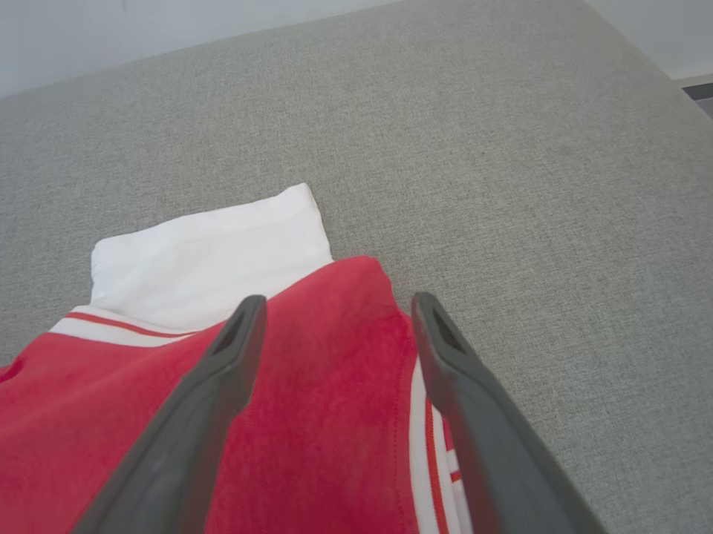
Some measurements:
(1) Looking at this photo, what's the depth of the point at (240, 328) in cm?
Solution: about 9 cm
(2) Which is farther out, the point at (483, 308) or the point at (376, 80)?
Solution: the point at (376, 80)
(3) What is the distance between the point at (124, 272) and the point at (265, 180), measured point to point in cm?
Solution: about 10 cm
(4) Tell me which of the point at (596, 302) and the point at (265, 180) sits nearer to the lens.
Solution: the point at (596, 302)
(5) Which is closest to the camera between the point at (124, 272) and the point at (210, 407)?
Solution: the point at (210, 407)
